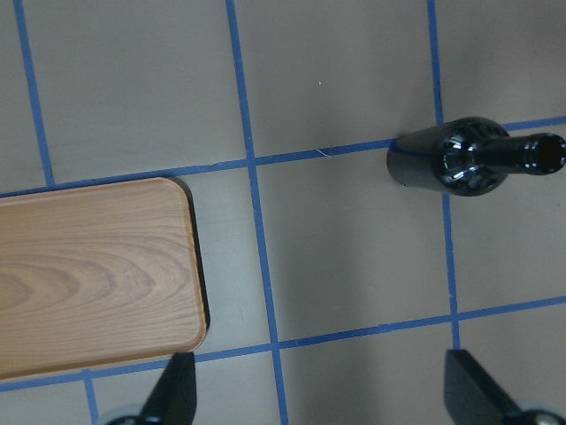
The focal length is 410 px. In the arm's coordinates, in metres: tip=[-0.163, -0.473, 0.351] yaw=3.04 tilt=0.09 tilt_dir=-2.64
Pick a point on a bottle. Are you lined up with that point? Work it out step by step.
Bottle: pixel (464, 157)
Where the gripper would land: (276, 242)
Error right in the image ≈ 0.157 m
Error up in the image ≈ 0.091 m
Image right, in the arm's axes = (cos(yaw), sin(yaw)) = (cos(3.04), sin(3.04)) = (-0.995, 0.101)
Image up, in the arm's axes = (-sin(yaw), cos(yaw)) = (-0.101, -0.995)
Move = error right · image right + error up · image up = 0.157 · (-0.995, 0.101) + 0.091 · (-0.101, -0.995) = (-0.165, -0.075) m
New position = tip + move = (-0.163, -0.473) + (-0.165, -0.075) = (-0.328, -0.548) m
Length of the move = √((-0.165)² + (-0.075)²) = 0.181 m
Lined up (within 0.02 m)? 0.181 ≥ 0.02, so no
